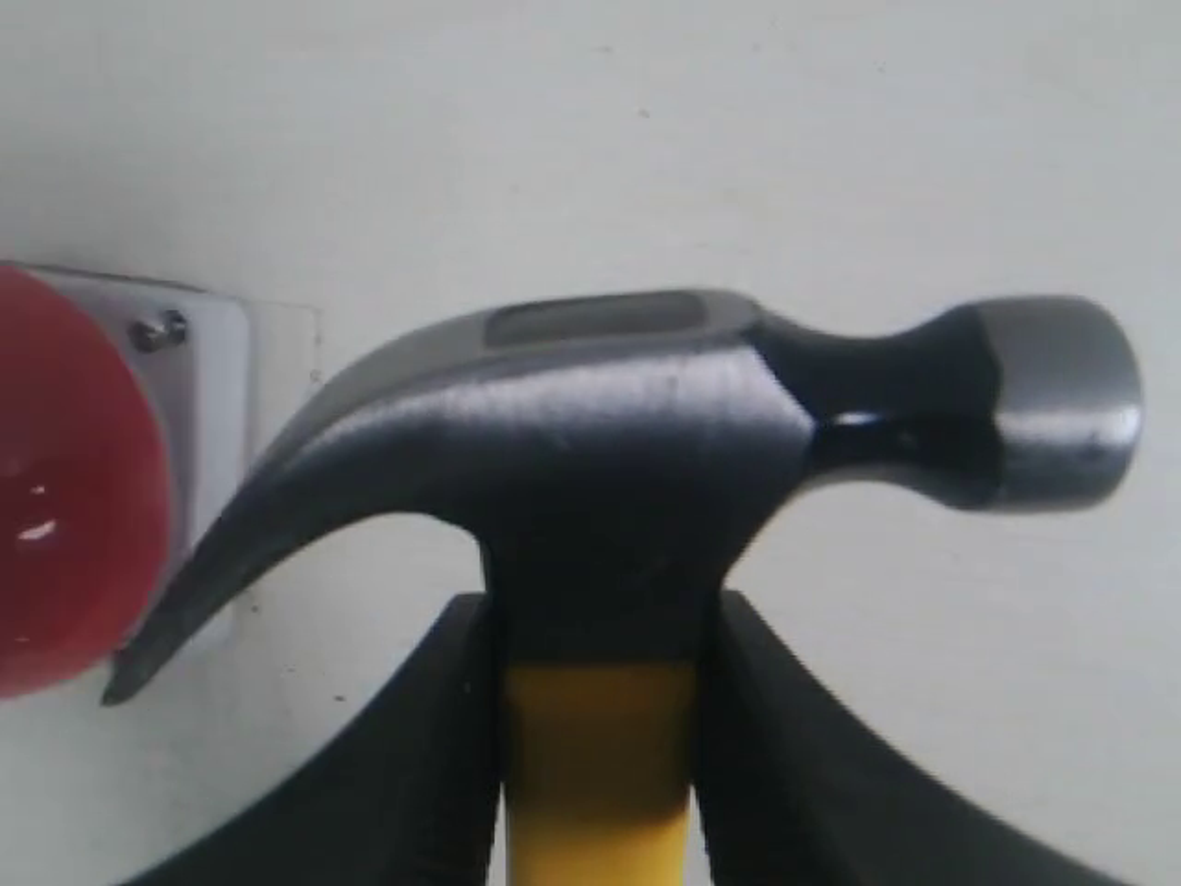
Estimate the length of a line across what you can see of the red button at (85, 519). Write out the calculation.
Real size: about 7.4 cm
Opposite edges: (85, 316), (85, 669)
Size in the image = 669 - 316 = 353 px
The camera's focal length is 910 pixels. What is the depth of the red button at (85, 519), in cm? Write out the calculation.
Distance from the camera = focal length * real size / size in the image = 910 * 7.4 / 353 = 19.1 cm
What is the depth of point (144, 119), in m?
0.223
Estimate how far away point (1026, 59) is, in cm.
19.7
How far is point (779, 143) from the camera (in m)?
0.205
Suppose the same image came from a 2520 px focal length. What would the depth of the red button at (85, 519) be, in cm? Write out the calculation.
Distance from the camera = focal length * real size / size in the image = 2520 * 7.4 / 353 = 52.8 cm
